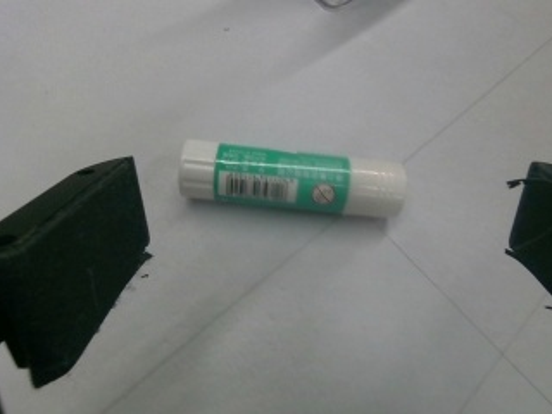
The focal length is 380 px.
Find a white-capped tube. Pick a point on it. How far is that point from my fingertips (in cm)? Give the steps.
Where the fingertips would meet: at (320, 190), depth ≈ 10.8 cm
White-capped tube: at (232, 173), depth ≈ 15.4 cm
Forward = object depth - fingertip depth = 15.4 - 10.8 = 4.6 cm
Right of the fingertips ≈ -3.4 cm
Down from the fingertips ≈ -0.9 cm
Distance = √(forward² + right² + down²) = √(4.6² + (-3.4)² + (-0.9)²) = 5.8 cm
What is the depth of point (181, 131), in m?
0.184
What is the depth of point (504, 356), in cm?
16.1
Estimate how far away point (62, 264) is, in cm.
6.3
